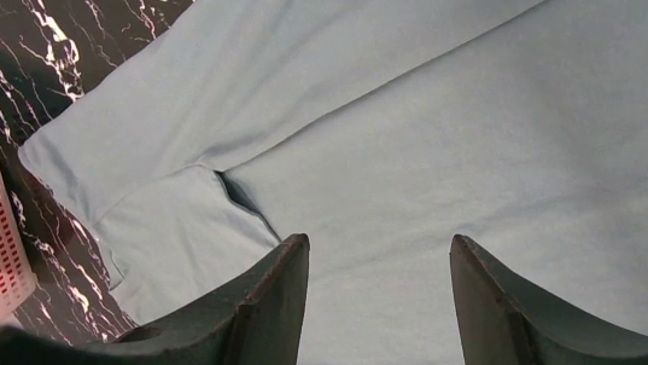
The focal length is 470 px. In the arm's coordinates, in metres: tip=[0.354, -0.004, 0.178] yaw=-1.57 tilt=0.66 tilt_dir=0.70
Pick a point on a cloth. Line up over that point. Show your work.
Cloth: at (519, 68)
Where the gripper would land: (504, 122)
Gap right in the image ≈ 0.006 m
Gap up in the image ≈ 0.033 m
Image right, in the arm's axes = (cos(yaw), sin(yaw)) = (cos(-1.57), sin(-1.57)) = (0.001, -1.000)
Image up, in the arm's axes = (-sin(yaw), cos(yaw)) = (1.000, 0.001)
Move = gap right * image right + gap up * image up = 0.006 * (0.001, -1.000) + 0.033 * (1.000, 0.001) = (0.033, -0.006) m
Goal = tip + move = (0.354, -0.004) + (0.033, -0.006) = (0.387, -0.010) m
Length of the move = sqrt(0.033^2 + (-0.006)^2) = 0.034 m
Already lined up (within 0.02 m)? 0.034 >= 0.02, so no
